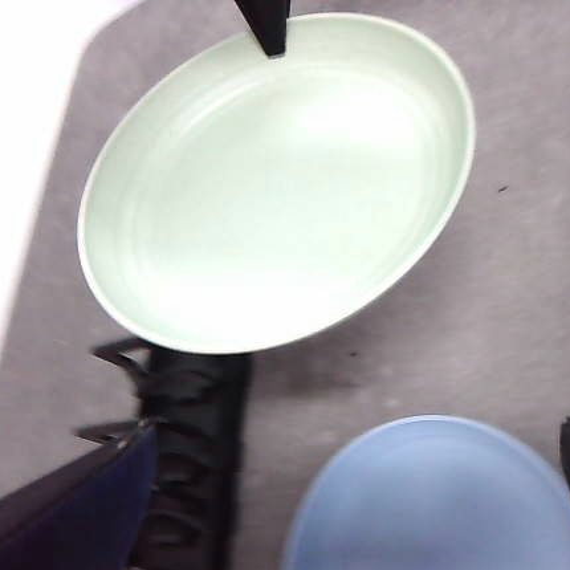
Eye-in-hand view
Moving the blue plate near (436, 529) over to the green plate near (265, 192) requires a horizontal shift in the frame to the left.
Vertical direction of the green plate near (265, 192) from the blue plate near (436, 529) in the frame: up
